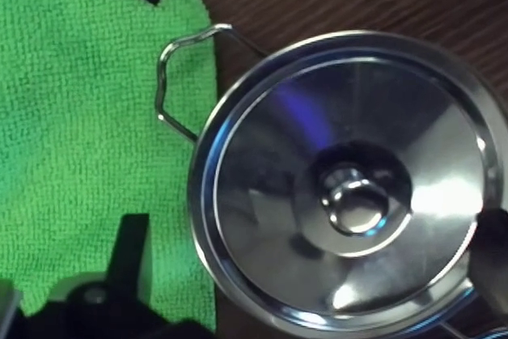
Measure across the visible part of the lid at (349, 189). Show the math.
Actual span ~ 10.4 cm
Edge pixels: (271, 323), (433, 46)
Span in the image = sqrt((433 - 271)**2 + (323 - 46)**2) = 321 px
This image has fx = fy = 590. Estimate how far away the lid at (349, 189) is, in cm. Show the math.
Depth = focal length * actual span / span in the image = 590 * 10.4 / 321 = 19.1 cm
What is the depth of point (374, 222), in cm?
19.1
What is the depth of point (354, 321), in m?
0.204
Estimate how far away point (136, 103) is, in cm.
20.8
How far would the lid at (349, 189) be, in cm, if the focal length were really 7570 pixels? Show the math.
Depth = focal length * actual span / span in the image = 7570 * 10.4 / 321 = 245.3 cm
